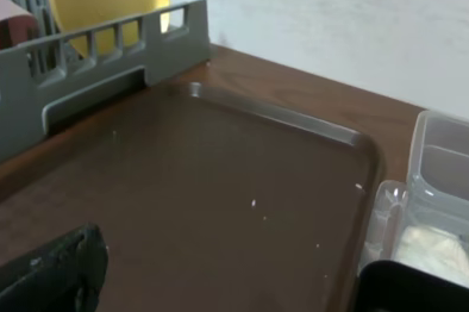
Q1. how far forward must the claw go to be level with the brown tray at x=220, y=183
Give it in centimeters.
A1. The brown tray at x=220, y=183 is 24.4 cm ahead.

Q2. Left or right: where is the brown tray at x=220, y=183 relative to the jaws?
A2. Left, no doubt.

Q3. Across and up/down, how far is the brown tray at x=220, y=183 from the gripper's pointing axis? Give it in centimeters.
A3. It's 6.9 cm left and 14.3 cm down.

